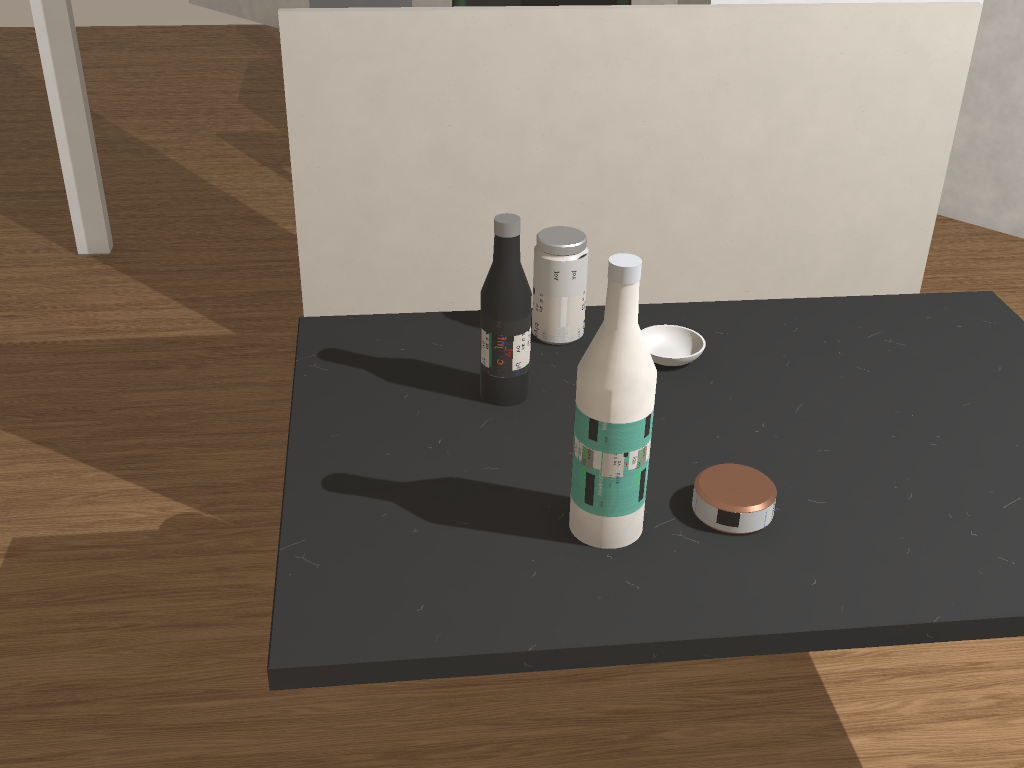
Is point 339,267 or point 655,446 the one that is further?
point 339,267

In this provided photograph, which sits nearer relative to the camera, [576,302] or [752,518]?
[752,518]

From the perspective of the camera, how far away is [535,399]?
1.41 metres

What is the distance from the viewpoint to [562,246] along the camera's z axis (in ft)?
4.76

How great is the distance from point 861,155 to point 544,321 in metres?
0.65

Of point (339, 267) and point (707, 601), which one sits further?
point (339, 267)

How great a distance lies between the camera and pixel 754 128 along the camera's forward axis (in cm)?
176.0

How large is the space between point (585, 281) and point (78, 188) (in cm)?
207.9

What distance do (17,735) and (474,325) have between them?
93.5 cm

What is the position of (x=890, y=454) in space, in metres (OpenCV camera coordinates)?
(0.432, 0.081, 1.318)

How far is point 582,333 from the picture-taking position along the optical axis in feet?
5.04

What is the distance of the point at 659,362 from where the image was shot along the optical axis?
1.47 m

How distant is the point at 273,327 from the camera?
112.50 inches

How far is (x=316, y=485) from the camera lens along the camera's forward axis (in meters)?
1.25

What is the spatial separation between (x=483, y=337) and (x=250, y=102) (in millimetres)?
3361

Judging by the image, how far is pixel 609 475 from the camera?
3.666ft

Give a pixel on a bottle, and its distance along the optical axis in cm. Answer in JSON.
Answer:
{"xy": [505, 319], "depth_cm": 133.2}

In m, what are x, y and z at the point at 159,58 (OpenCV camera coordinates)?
(-1.502, -1.387, 4.916)
